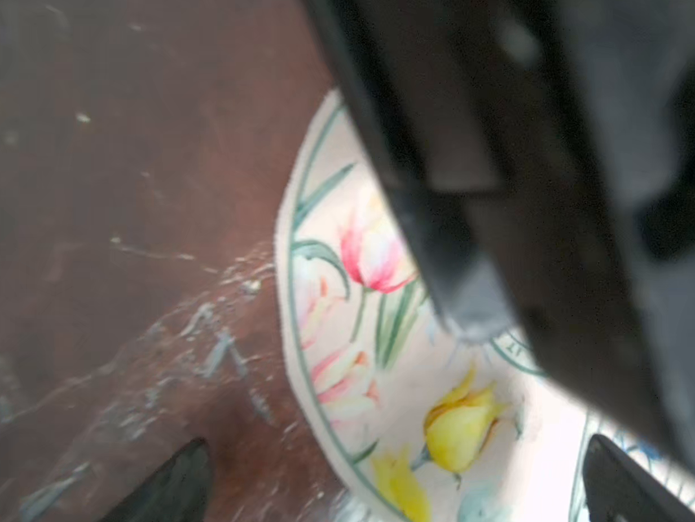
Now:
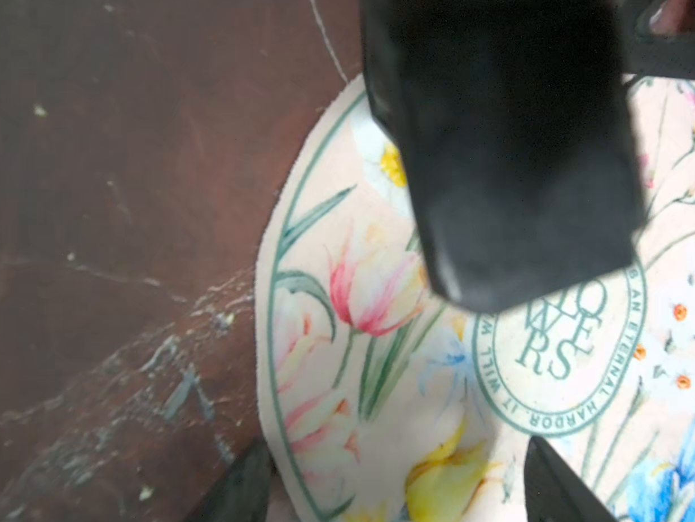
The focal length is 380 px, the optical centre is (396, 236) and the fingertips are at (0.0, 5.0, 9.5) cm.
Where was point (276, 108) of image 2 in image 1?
[283, 99]
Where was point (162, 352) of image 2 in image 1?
[199, 318]
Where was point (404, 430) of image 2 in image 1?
[419, 377]
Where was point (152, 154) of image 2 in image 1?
[180, 147]
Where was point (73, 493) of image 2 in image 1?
[129, 448]
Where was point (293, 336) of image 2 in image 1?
[312, 298]
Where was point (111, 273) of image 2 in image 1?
[151, 251]
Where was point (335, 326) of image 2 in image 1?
[348, 286]
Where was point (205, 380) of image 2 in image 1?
[238, 340]
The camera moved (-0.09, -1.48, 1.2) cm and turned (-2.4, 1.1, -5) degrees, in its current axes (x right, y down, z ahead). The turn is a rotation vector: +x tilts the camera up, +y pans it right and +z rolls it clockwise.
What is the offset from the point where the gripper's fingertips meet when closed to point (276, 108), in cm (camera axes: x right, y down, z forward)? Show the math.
Match in image 1: (283, 99)
Lens distortion: small
With the camera's turn undone = (283, 99) rotated by (2.4, -1.1, 5) degrees = (286, 70)
Disparity in y = 70 - 108 = -38 px
Pixels from centre = 70 - 236 = -166 px
Depth = (focal length * move down - pixels from centre * move ahead) / disparity = (380 * (-1.48) - (-166) * 1.2) / (-38) = (-562.4 - (-199.2)) / (-38) = -363.2 / (-38) = 9.6 cm
Right of the camera: about -3.0 cm
Down from the camera: about -3.0 cm
From the fingertips = (right, down, depth) - fingertips = (-3.0, -3.0, 9.6) - (0.0, 5.0, 9.5) = (-3.0, -8.0, 0.1) cm
Between the fingers? no
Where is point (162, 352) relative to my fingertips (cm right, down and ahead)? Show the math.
Match in image 1: (199, 318)
Lens distortion: small
With the camera's turn undone = (199, 318) rotated by (2.4, -1.1, 5) degrees = (185, 284)
Disparity in y = 284 - 352 = -68 px
Pixels from centre = 284 - 236 = 48 px
Depth = (focal length * move down - pixels from centre * move ahead) / disparity = (380 * (-1.48) - 48 * 1.2) / (-68) = (-562.4 - 57.6) / (-68) = -620 / (-68) = 9.1 cm
Right of the camera: about -5.6 cm
Down from the camera: about 2.6 cm
From the fingertips = (right, down, depth) - fingertips = (-5.6, 2.6, 9.1) - (0.0, 5.0, 9.5) = (-5.6, -2.4, -0.4) cm
Between the fingers? no
